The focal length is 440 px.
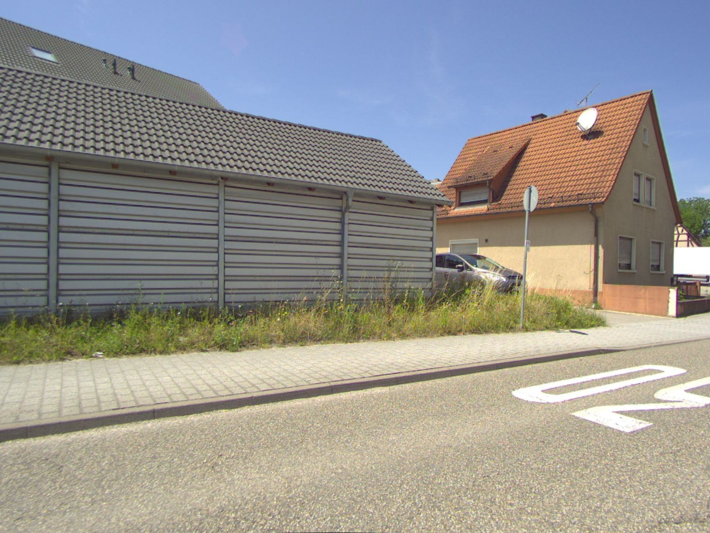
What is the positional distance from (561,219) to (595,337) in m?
9.92

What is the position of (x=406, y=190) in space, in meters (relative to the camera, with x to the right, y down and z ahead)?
(1.22, -1.74, 10.52)

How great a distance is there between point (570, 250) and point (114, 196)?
1683cm

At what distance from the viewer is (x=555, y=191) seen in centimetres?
1880

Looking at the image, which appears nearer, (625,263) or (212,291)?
(212,291)

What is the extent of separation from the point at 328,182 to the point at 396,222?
93.9 inches

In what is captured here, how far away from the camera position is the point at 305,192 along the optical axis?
9.31 meters

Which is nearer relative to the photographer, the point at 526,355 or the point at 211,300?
the point at 526,355

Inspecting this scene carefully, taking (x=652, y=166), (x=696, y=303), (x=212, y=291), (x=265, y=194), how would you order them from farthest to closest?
(x=652, y=166), (x=696, y=303), (x=265, y=194), (x=212, y=291)

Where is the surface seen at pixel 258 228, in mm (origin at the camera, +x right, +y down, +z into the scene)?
(-1941, -721, 8708)

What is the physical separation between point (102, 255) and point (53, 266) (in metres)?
0.73

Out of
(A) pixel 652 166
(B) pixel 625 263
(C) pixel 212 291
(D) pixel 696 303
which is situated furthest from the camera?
(A) pixel 652 166

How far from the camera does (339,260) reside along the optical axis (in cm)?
974

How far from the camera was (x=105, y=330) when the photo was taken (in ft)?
21.3

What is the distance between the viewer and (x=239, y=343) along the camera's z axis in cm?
700

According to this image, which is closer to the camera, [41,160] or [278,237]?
[41,160]

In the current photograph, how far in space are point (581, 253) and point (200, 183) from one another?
1544cm

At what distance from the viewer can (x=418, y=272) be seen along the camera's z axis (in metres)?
11.0

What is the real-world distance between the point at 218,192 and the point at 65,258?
2.80 meters

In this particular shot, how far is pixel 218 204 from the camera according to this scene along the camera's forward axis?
824cm

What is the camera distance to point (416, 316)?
9213mm

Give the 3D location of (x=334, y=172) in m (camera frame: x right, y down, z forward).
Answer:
(-0.47, -2.01, 9.76)

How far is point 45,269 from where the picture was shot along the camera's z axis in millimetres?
6764
